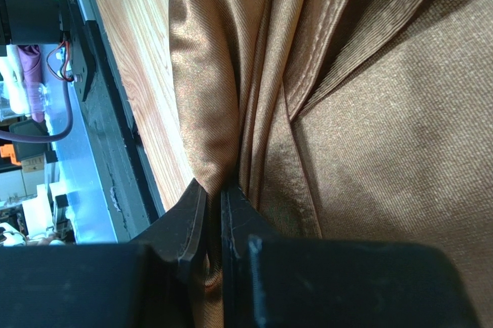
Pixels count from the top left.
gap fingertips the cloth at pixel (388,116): 3.2 in
